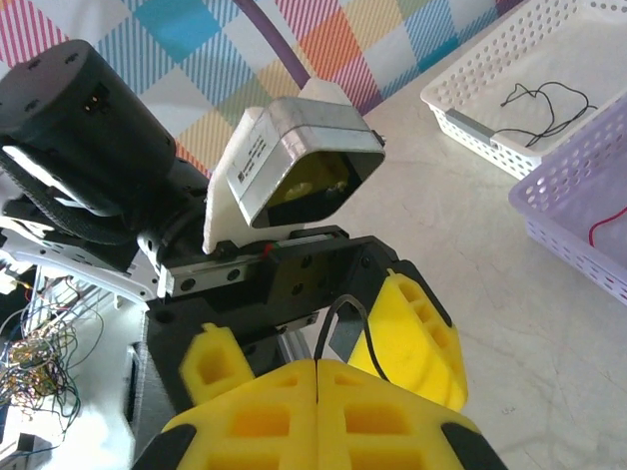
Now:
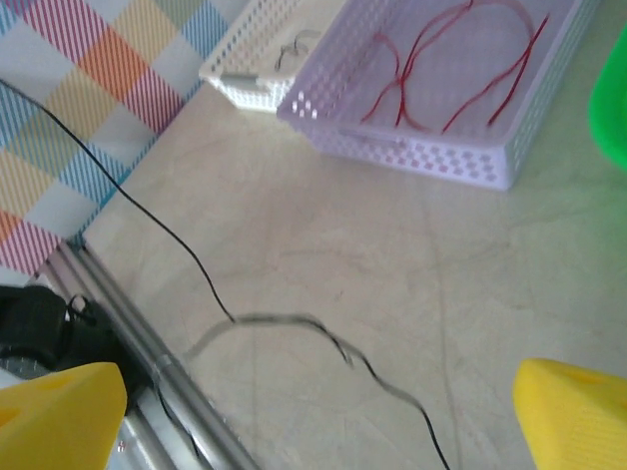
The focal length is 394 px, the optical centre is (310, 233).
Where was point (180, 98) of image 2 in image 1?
[376, 90]
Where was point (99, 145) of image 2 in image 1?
hidden
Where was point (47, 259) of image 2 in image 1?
hidden
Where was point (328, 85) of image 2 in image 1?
[573, 171]
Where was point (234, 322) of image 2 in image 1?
hidden
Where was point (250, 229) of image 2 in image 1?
hidden
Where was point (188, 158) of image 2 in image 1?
hidden
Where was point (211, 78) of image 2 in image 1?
[434, 105]
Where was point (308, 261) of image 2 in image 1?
[482, 353]
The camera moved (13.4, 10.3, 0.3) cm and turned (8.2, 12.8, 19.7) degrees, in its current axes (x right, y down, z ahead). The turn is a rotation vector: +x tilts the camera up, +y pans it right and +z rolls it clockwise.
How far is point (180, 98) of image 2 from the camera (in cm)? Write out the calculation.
In image 1: (376, 90)
Lens distortion: small
With the camera's turn undone = (376, 90) rotated by (-8.2, -12.8, -19.7) degrees = (248, 152)
Parallax in x = 248 - 180 = 68 px
Pixels from centre = 248 - 310 = -62 px
Depth = (focal length · move right - pixels from centre · move ahead) / parallax = (394 · 13.4 - (-62) · 0.3) / 68 = (5279.6 - (-18.6)) / 68 = 5298.2 / 68 = 77.9 cm
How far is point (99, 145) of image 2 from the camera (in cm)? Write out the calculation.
In image 1: hidden, so can't triangulate
Depth ≈ 70.5 cm
